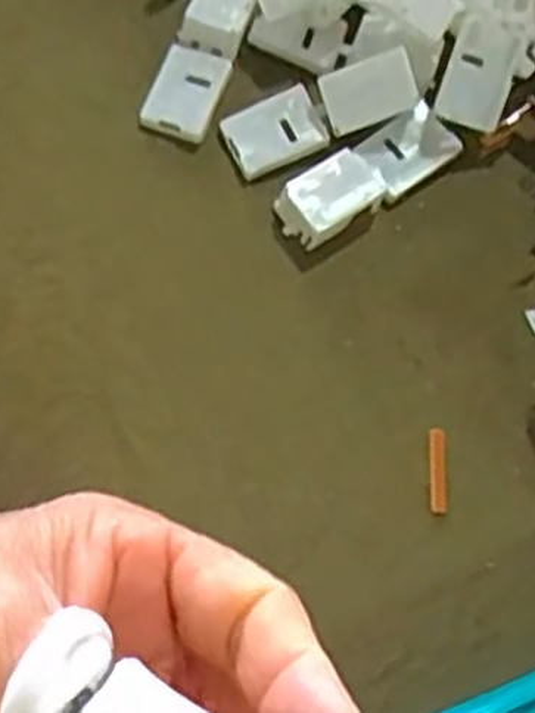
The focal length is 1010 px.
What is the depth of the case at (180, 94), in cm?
29.2
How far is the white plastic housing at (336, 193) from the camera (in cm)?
28.0
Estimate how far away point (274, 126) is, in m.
0.28
